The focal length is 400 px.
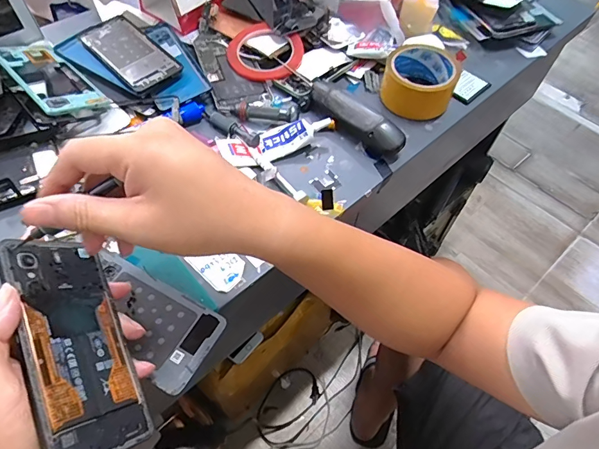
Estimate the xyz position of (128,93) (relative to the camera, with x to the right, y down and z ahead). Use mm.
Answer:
(-216, -166, 512)

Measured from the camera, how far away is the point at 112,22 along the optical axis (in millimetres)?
577

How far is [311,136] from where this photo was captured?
48.4 centimetres

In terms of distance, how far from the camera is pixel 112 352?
302mm

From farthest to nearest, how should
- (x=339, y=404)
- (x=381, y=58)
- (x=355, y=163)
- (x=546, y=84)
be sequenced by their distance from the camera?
1. (x=546, y=84)
2. (x=339, y=404)
3. (x=381, y=58)
4. (x=355, y=163)

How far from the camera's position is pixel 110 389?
285mm

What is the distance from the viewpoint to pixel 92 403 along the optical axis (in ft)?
0.88

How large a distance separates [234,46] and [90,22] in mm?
222

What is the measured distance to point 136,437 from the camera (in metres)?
0.28

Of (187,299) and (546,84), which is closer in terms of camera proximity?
(187,299)

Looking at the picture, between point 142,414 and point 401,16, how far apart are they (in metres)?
0.62

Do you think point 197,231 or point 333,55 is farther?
point 333,55

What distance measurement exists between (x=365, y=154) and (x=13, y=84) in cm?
43.5

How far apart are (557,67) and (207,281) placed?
208.7cm

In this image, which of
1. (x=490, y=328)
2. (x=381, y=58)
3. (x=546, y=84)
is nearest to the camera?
(x=490, y=328)

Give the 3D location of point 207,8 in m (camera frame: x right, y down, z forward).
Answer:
(-0.137, -0.321, 0.602)

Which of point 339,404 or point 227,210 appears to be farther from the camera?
point 339,404

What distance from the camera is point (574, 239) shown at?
131.4 cm

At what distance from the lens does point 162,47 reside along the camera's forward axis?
1.818ft

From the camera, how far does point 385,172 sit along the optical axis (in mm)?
483

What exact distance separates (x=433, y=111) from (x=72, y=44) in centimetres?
49.8

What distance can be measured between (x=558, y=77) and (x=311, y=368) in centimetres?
171.9

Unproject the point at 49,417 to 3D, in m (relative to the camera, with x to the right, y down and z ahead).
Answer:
(-0.152, 0.117, 0.244)
